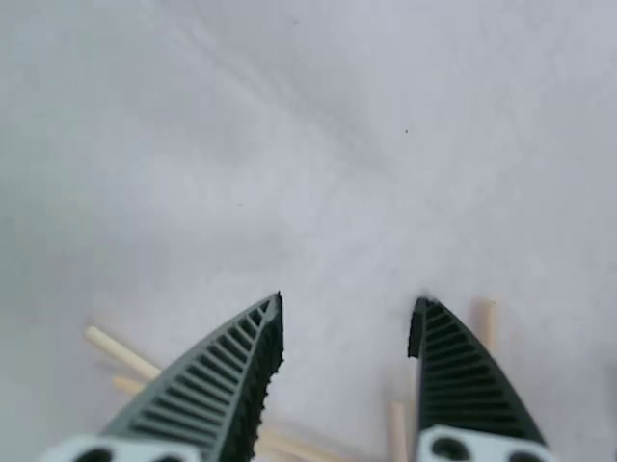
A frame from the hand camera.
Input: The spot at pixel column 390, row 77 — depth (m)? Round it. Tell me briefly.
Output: Depth: 0.16 m.
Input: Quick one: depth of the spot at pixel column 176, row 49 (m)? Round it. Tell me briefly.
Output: Close to 0.16 m.
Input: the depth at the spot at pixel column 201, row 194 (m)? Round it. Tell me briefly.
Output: Close to 0.17 m.
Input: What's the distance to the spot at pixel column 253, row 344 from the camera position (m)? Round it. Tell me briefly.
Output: Roughly 0.10 m.
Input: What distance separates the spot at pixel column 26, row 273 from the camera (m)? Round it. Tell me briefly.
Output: 0.17 m from the camera.
